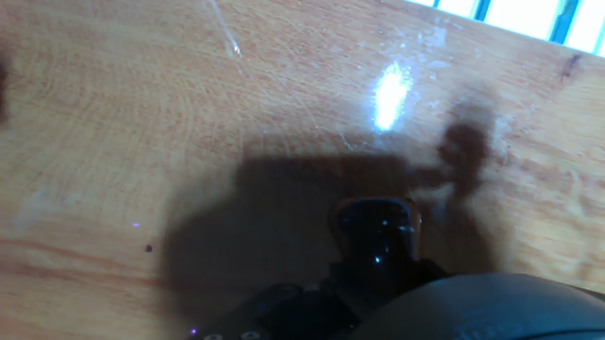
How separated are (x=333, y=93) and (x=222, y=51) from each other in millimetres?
66

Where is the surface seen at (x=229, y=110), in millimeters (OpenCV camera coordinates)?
(-45, -35, 243)

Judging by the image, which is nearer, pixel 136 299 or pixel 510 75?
pixel 510 75

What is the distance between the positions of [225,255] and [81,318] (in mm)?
97

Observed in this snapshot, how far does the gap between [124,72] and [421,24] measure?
16.8 centimetres

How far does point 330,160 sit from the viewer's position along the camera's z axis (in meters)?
0.243

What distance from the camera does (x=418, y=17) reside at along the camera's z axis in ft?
0.764

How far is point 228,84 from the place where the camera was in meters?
0.241

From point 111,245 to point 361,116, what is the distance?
0.542 feet

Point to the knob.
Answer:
(378, 227)

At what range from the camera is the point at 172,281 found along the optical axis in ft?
0.836

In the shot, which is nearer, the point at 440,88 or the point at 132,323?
the point at 440,88

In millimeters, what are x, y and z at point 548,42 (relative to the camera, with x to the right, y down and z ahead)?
(129, -70, 231)

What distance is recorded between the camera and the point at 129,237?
253 mm

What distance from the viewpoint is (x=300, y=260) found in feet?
0.821

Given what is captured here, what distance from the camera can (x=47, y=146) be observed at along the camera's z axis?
25.0cm

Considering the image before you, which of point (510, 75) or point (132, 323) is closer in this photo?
point (510, 75)

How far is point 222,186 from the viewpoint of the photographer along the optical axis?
0.813 feet
